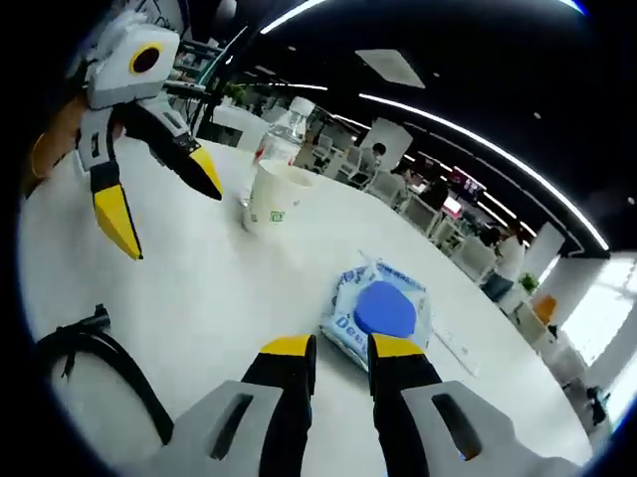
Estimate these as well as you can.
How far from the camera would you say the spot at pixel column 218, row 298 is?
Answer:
I'd say 151 mm.
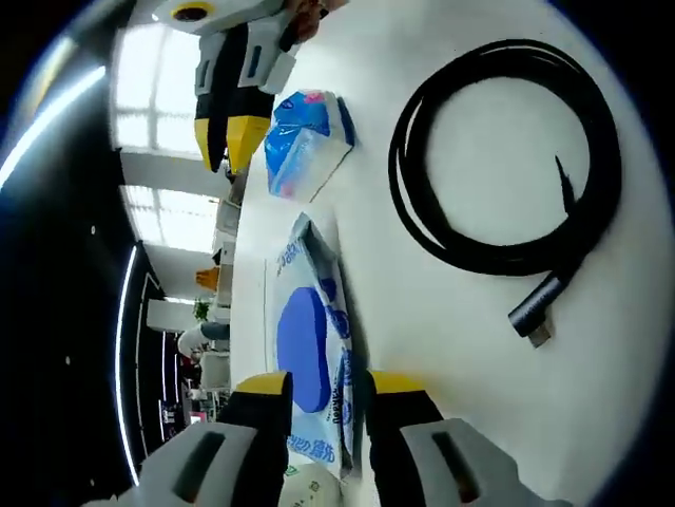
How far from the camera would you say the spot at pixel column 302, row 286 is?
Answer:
I'd say 207 mm.
